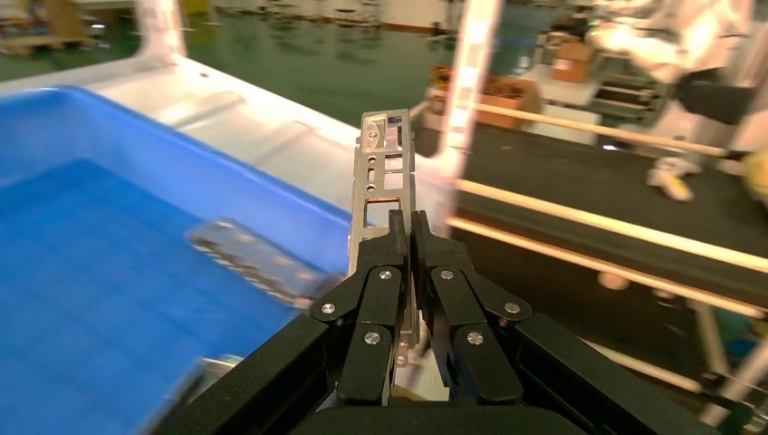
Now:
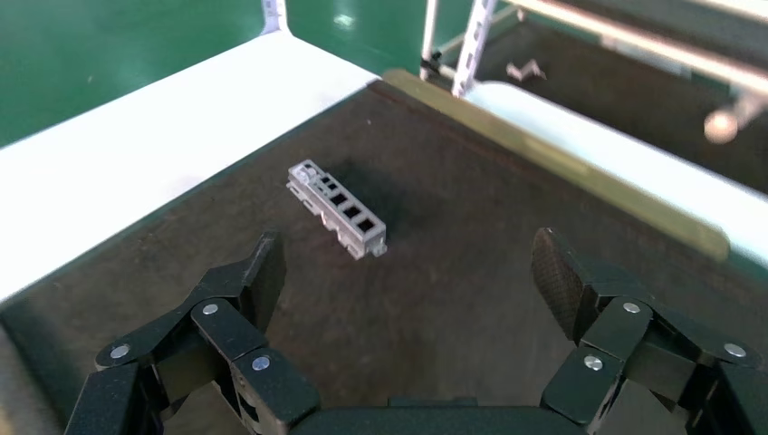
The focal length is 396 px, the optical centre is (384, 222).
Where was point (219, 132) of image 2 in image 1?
out of view
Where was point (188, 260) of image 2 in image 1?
out of view
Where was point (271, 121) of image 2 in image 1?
out of view
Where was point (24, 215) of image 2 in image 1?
out of view
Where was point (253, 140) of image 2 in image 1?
out of view
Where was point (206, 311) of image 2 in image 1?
on the gripper
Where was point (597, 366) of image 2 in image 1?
on the gripper
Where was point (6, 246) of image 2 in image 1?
out of view
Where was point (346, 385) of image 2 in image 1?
out of view
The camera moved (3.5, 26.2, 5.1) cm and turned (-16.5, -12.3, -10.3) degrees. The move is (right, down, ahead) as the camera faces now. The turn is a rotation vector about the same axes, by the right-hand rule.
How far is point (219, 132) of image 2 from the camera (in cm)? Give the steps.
Same point in image 1: out of view, so can't triangulate
Depth ≈ 55.3 cm
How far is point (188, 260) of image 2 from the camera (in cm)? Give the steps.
Same point in image 1: out of view, so can't triangulate
Depth ≈ 35.7 cm
